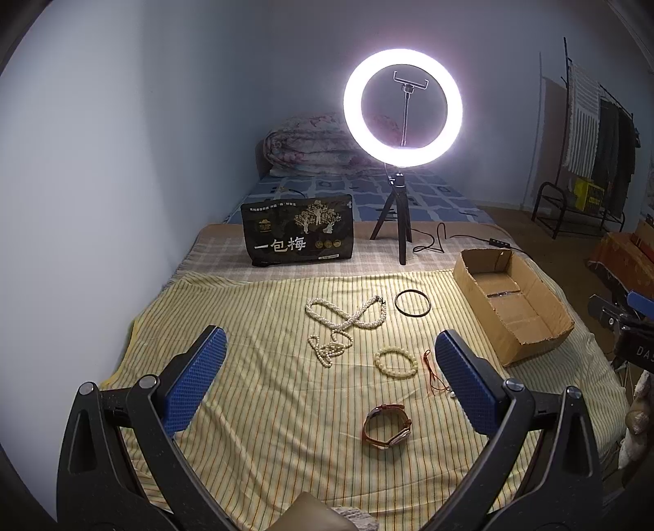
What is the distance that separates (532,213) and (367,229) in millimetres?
2154

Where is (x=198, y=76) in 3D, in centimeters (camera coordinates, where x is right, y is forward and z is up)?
(-38.6, 53.4, 54.5)

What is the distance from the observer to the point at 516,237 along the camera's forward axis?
1397mm

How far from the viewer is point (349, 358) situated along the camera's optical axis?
0.355 metres

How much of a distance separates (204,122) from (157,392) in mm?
807

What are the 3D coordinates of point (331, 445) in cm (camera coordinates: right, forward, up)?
(0.5, 24.3, -22.6)

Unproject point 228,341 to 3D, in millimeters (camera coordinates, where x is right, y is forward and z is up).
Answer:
(-162, 374, -136)

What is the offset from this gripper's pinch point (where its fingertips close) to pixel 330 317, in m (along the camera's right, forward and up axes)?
(0.005, 0.295, -0.069)

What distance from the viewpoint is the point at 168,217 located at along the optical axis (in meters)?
0.508

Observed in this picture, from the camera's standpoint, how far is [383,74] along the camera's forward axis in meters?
0.389

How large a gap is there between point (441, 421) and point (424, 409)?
3.1 centimetres

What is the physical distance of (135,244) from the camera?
1.290 ft

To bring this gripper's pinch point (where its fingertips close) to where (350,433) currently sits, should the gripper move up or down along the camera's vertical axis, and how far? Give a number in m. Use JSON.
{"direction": "down", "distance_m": 0.183}

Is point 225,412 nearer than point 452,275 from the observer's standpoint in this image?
Yes

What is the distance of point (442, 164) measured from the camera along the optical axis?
1710 millimetres

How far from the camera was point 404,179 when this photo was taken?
1.744 feet

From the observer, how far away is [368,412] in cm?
28.0

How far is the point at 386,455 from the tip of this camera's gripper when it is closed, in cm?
23.4

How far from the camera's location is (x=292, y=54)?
1.197m

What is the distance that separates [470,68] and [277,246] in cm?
194.6

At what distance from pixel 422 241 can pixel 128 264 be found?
0.697 m

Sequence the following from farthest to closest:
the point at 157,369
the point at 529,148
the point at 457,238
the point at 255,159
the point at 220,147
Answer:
1. the point at 529,148
2. the point at 255,159
3. the point at 220,147
4. the point at 457,238
5. the point at 157,369

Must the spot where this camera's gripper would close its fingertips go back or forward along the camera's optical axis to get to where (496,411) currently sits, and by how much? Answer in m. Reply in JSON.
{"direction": "back", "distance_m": 0.077}

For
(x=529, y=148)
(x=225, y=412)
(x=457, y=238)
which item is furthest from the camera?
(x=529, y=148)

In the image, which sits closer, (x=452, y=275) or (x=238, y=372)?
(x=238, y=372)

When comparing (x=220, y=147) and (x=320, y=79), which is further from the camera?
(x=320, y=79)

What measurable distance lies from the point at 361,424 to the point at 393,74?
0.587 metres
